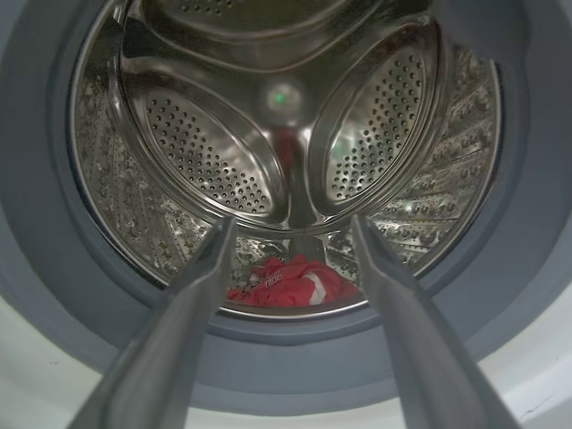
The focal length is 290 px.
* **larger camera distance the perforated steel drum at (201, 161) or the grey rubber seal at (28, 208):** The perforated steel drum.
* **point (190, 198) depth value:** 56.9 cm.
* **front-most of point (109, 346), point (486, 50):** Point (486, 50).
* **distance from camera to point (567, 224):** 14.4 cm.
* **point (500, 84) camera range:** 17.4 cm.
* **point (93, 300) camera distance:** 20.2 cm.
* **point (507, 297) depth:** 17.9 cm.
